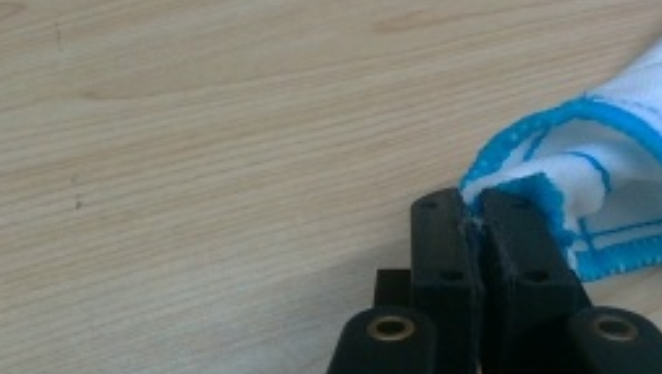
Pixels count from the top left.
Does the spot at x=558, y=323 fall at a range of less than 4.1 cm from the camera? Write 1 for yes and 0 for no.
0
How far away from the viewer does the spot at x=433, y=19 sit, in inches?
About 7.5 in.
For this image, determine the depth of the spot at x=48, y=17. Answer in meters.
About 0.208 m.
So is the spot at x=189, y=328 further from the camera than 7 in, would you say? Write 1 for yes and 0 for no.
0
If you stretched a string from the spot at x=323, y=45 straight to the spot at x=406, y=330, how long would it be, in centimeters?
About 13.3 cm.
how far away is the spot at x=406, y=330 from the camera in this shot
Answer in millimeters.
About 71 mm.
